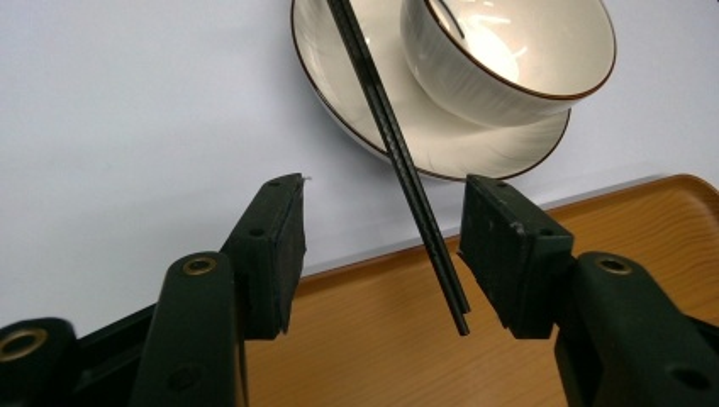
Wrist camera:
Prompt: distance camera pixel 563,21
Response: Its depth is about 20.9 cm.

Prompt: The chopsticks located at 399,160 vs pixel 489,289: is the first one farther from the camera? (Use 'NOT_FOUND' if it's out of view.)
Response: yes

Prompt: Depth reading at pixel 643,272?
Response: About 7.0 cm.

